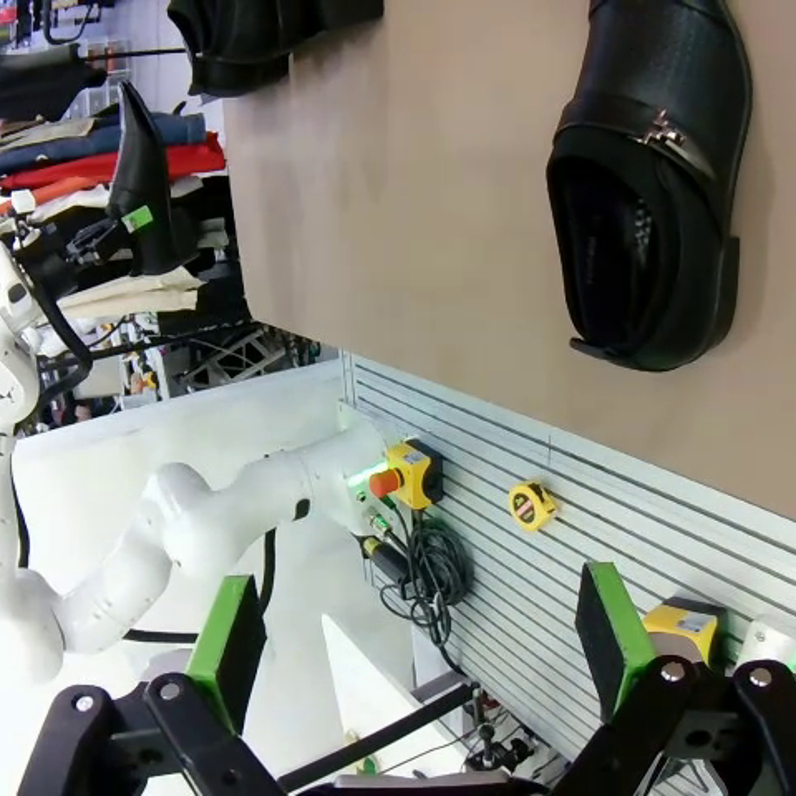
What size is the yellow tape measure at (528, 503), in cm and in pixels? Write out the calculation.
Actual size ~ 5.9 cm
Endpoints: (513, 488), (546, 521)
Apparent size = sqrt((546 - 513)**2 + (521 - 488)**2) = 47 px
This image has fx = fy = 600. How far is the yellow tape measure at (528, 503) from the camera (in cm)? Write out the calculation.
Distance from the camera = focal length * actual size / apparent size = 600 * 5.9 / 47 = 75.3 cm
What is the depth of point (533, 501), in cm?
70.2
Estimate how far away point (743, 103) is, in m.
0.255
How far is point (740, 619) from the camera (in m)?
0.501
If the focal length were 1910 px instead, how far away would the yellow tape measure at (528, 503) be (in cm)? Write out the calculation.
Distance from the camera = focal length * actual size / apparent size = 1910 * 5.9 / 47 = 239.8 cm
